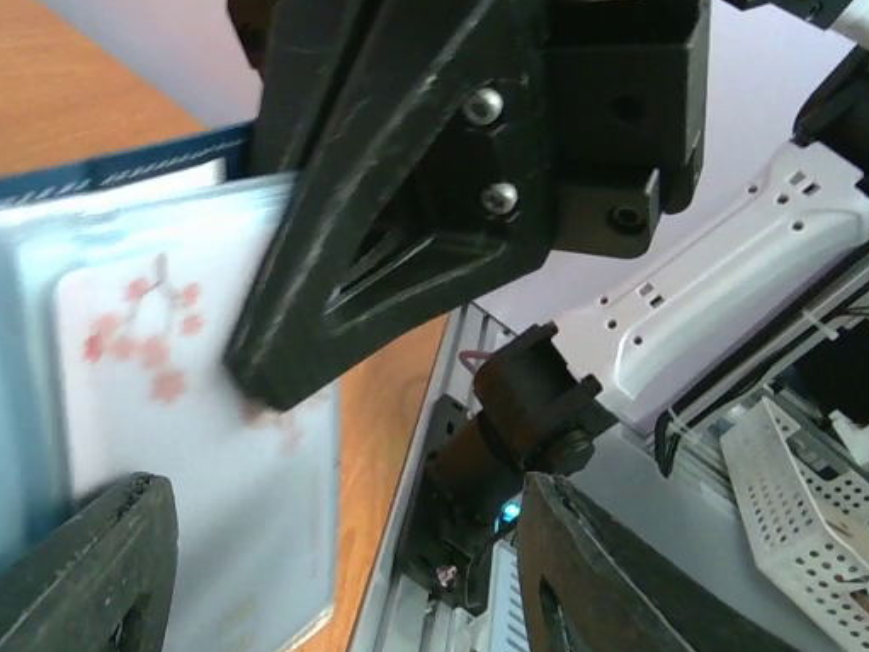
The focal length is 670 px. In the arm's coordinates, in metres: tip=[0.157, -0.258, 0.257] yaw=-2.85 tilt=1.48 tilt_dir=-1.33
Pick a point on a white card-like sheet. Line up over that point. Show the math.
White card-like sheet: at (145, 322)
Where the gripper would land: (216, 648)
Offset right in the picture ≈ -0.037 m
Offset up in the picture ≈ 0.010 m
Picture right, in the arm's axes = (cos(yaw), sin(yaw)) = (cos(-2.85), sin(-2.85)) = (-0.958, -0.287)
Picture up, in the arm's axes = (-sin(yaw), cos(yaw)) = (0.287, -0.958)
Move = offset right × picture right + offset up × picture up = -0.037 × (-0.958, -0.287) + 0.010 × (0.287, -0.958) = (0.038, 0.001) m
Target = tip + move = (0.157, -0.258) + (0.038, 0.001) = (0.195, -0.257) m
Length of the move = √(0.038² + 0.001²) = 0.038 m
Lined up before moving (within 0.02 m)? 0.038 ≥ 0.02, so no
